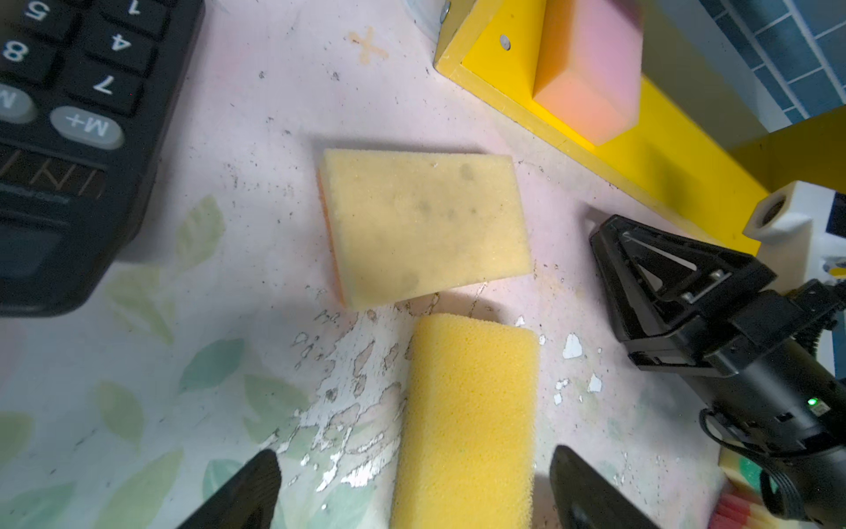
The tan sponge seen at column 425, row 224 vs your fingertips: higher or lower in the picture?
higher
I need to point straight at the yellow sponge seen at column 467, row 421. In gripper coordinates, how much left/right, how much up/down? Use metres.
0.029 to the right; 0.033 down
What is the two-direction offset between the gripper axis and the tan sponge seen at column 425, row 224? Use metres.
0.009 to the right; 0.047 up
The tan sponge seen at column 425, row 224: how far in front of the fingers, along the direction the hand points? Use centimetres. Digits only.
8.8
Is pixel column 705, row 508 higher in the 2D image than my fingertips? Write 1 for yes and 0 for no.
0
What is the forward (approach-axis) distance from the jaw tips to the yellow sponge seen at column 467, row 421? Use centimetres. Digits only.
4.2
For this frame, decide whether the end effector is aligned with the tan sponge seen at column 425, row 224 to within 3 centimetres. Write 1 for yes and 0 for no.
0
